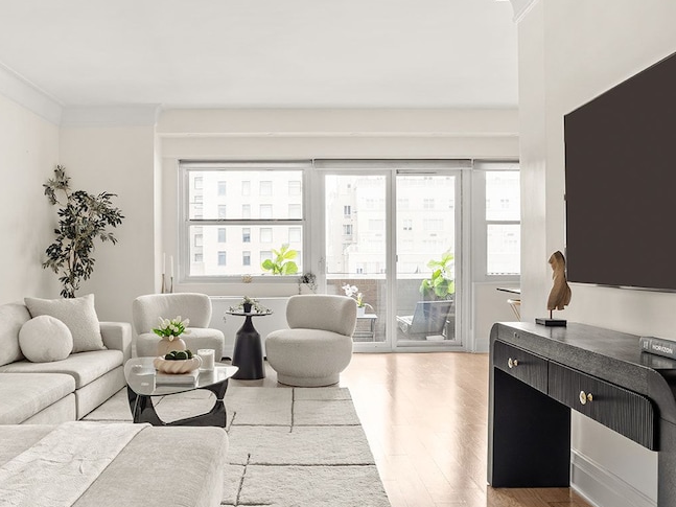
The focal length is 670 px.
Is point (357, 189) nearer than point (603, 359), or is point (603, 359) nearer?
point (603, 359)

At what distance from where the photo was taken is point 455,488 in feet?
10.5

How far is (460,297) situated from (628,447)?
5128 mm

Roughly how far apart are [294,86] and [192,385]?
11.2ft

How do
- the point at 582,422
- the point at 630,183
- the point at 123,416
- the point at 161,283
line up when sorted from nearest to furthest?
the point at 630,183 < the point at 582,422 < the point at 123,416 < the point at 161,283

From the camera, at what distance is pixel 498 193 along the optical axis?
25.8 feet

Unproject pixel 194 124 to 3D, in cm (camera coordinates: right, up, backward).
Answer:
(-151, 135, -711)

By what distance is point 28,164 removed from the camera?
242 inches

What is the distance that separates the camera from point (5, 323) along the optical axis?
15.1 ft

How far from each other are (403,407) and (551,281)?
1910 millimetres

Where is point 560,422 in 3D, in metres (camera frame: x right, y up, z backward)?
(1.07, -0.82, -3.23)

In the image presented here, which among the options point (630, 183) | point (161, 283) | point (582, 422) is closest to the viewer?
point (630, 183)

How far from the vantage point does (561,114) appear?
3.37m

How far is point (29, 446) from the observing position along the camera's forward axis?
2.41 metres

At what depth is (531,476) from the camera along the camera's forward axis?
322 cm

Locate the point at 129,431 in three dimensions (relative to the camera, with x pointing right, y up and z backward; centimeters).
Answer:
(-82, -70, -261)

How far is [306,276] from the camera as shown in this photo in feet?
24.8

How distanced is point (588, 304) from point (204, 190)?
535 centimetres

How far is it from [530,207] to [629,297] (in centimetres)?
112

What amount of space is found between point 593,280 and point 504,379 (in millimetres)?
624

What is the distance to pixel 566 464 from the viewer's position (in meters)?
3.24

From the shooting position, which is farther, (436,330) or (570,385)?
(436,330)
